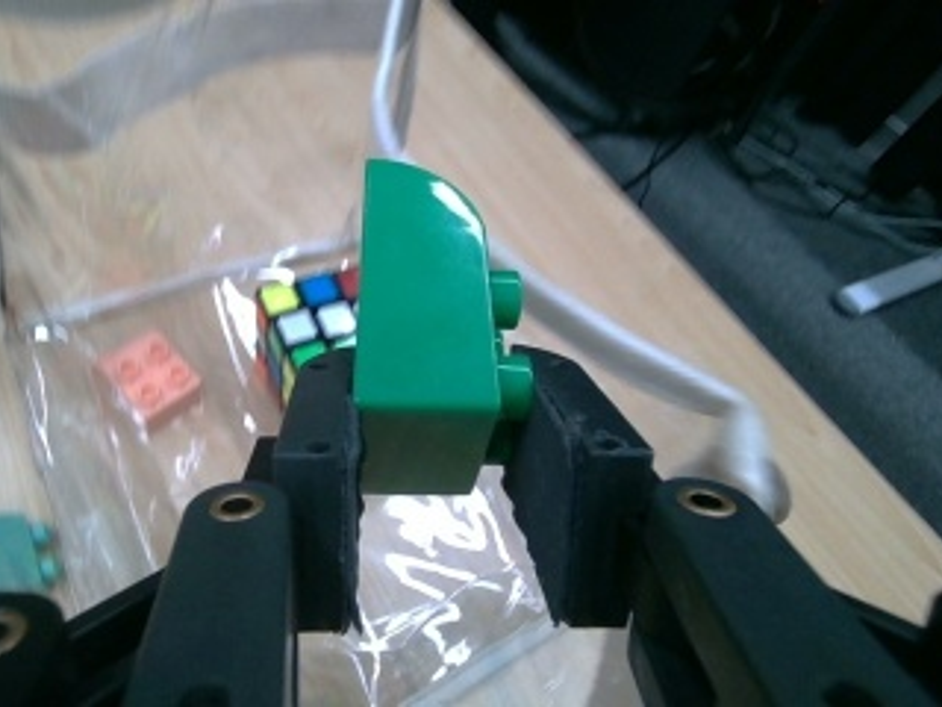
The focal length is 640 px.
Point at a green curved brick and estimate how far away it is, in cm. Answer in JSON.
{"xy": [440, 387], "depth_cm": 8.6}
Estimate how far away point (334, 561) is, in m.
0.07
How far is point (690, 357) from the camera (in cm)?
39.7
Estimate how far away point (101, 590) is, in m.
0.26
